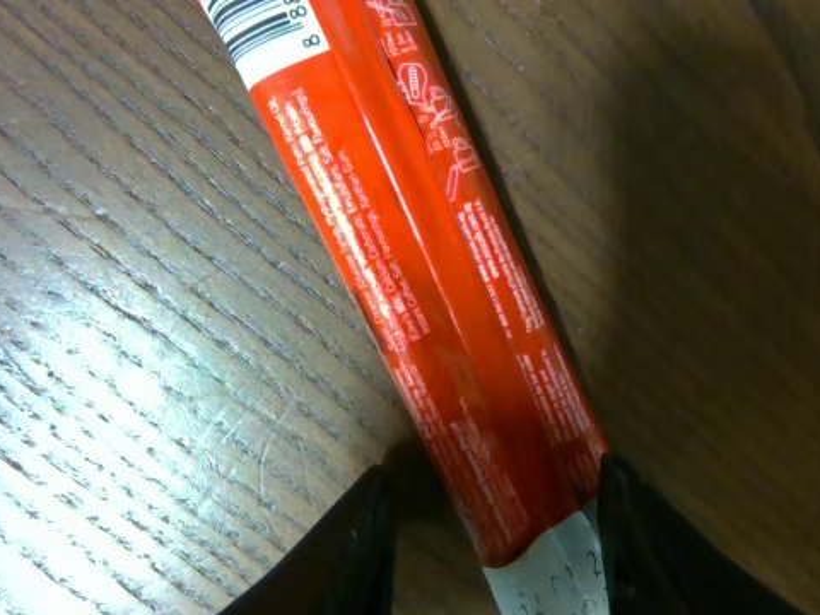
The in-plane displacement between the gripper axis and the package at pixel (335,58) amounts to 1 inch to the left and 3 inches up.
